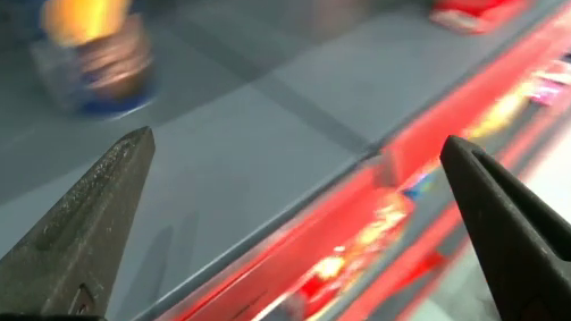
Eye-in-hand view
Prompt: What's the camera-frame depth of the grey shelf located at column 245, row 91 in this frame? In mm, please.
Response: ~314 millimetres

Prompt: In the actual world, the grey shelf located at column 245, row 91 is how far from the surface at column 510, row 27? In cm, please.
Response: ~28.5 centimetres

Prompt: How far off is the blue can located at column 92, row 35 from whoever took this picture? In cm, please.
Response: ~23.8 centimetres

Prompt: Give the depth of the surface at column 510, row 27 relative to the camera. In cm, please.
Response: ~39.1 centimetres

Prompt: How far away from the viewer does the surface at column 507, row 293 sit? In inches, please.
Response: ~3.6 inches

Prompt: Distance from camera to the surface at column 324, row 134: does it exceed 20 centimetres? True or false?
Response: true

